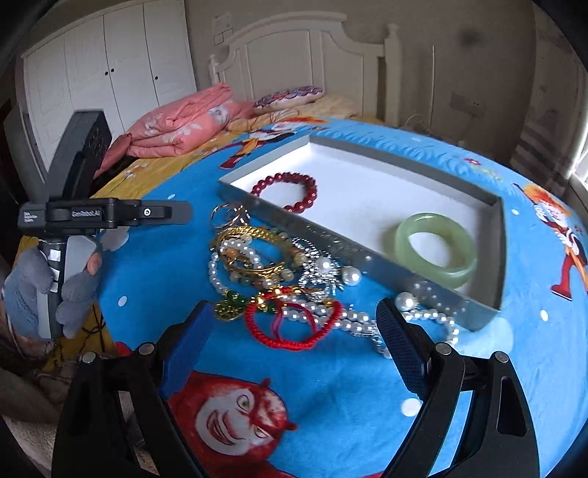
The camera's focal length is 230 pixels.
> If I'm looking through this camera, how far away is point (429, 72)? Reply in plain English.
Estimated at 70.8 centimeters.
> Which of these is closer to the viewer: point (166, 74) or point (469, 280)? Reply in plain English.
Looks like point (469, 280).
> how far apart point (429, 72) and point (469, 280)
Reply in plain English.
112.6 centimeters
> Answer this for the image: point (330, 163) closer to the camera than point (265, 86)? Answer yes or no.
yes
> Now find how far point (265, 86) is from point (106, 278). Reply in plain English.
Close to 160.2 centimeters.
